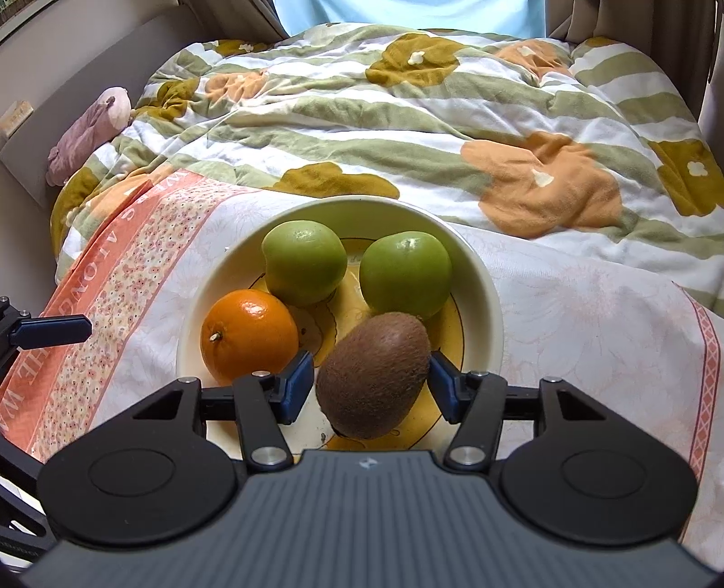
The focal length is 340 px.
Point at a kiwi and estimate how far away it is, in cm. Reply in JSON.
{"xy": [370, 380], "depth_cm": 11.8}
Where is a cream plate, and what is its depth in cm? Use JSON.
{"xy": [466, 329], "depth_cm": 18.8}
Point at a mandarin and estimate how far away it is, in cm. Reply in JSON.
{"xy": [247, 331], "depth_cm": 16.9}
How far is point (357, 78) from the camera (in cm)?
75.5
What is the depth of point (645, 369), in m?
0.154
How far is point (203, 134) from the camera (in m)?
0.843
